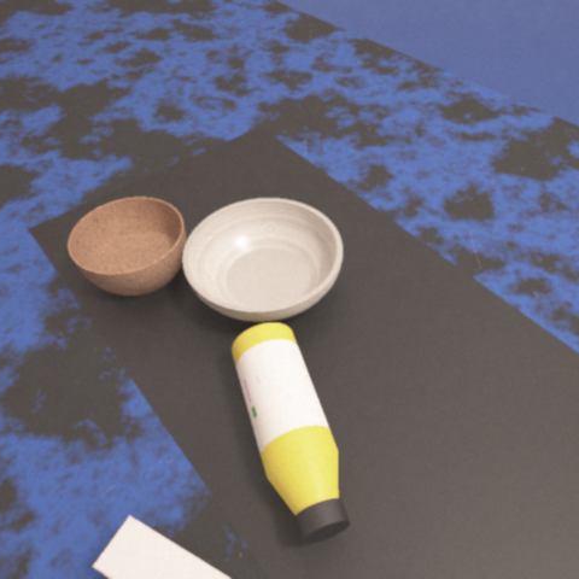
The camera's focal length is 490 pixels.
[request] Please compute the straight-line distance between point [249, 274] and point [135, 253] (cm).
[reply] 10.7
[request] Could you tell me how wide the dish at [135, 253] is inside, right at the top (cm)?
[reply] 9.0
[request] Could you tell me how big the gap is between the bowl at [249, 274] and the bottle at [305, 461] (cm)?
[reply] 1.2
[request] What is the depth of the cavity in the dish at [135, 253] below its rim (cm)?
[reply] 3.4
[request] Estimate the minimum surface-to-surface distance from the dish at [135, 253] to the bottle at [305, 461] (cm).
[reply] 9.9
